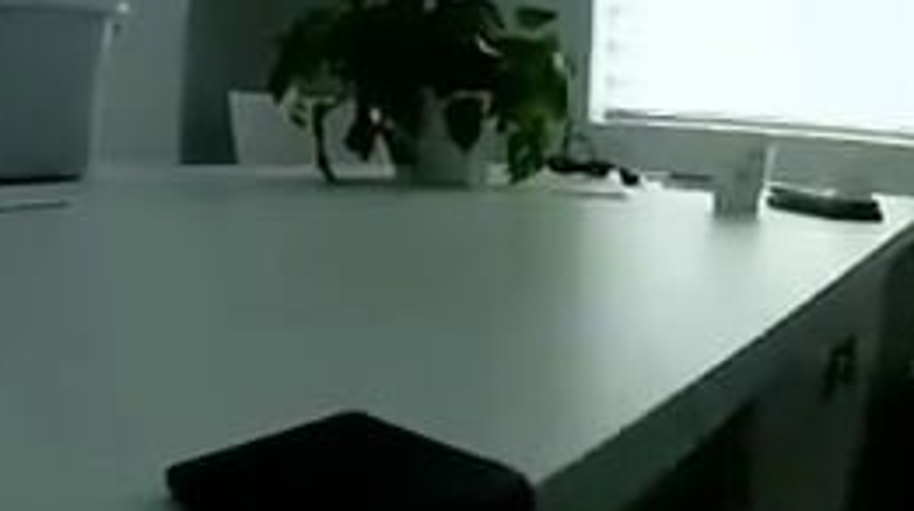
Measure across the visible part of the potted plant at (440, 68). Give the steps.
Physical size ≈ 40.6 cm
Opposite edges: (274, 68), (569, 68)
Size in pixels = 569 - 274 = 295 px
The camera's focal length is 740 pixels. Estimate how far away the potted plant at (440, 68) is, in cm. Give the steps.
Depth = focal length · physical size / size in pixels = 740 · 40.6 / 295 = 101.8 cm
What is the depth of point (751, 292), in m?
0.36
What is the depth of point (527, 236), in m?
0.55
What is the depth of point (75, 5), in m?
0.80
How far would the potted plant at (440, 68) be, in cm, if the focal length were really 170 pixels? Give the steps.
Depth = focal length · physical size / size in pixels = 170 · 40.6 / 295 = 23.4 cm
